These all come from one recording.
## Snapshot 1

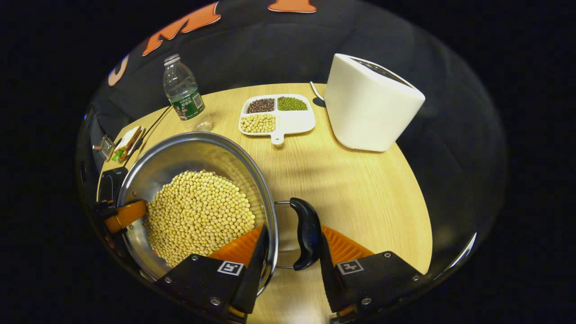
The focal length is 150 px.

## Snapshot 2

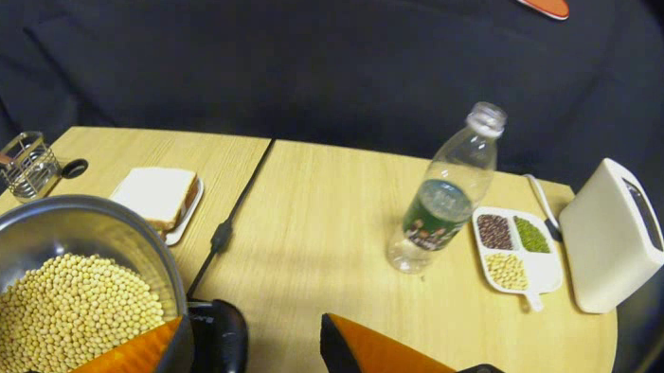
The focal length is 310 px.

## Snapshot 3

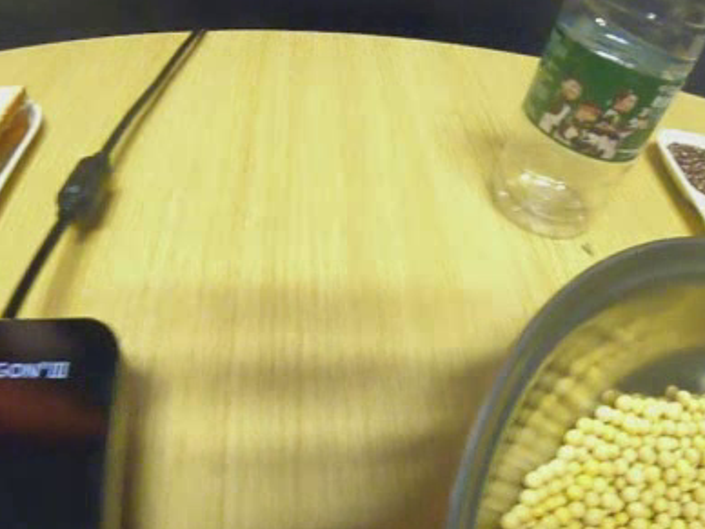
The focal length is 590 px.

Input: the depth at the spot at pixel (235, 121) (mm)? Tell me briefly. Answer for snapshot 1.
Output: The depth of the spot at pixel (235, 121) is 278 mm.
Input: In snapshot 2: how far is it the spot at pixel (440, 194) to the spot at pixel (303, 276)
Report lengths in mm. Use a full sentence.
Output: The distance from the spot at pixel (440, 194) to the spot at pixel (303, 276) is 186 mm.
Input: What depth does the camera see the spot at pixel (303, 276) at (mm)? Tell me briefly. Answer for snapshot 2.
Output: The depth of the spot at pixel (303, 276) is 337 mm.
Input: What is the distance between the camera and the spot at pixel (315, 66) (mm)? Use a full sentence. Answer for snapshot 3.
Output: Measured from the camera, the spot at pixel (315, 66) is 402 mm away.
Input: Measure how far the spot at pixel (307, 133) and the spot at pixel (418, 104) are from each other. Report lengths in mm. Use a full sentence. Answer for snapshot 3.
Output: The estimated distance from the spot at pixel (418, 104) to the spot at pixel (307, 133) is 88 mm.
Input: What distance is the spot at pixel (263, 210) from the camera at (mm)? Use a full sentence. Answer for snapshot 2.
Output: In camera coordinates, the spot at pixel (263, 210) has a depth of 404 mm.
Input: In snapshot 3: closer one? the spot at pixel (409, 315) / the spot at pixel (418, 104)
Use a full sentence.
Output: Of the spot at pixel (409, 315) and the spot at pixel (418, 104), the lower depth value goes to the spot at pixel (409, 315).
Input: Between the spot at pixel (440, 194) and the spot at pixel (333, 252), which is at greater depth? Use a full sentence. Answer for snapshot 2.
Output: Out of the spot at pixel (440, 194) and the spot at pixel (333, 252), the one further from the camera is the spot at pixel (333, 252).
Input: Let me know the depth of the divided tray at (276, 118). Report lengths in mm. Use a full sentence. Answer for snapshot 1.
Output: The divided tray at (276, 118) appears at a camera distance of 258 mm.
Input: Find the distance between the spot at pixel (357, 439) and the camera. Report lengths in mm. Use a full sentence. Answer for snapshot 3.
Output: Looking through the camera, the spot at pixel (357, 439) is about 192 mm away.
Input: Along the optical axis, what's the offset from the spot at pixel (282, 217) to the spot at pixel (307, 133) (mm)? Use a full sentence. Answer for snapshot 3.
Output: From the viewpoint, the spot at pixel (307, 133) is farther than the spot at pixel (282, 217) by approximately 57 mm.
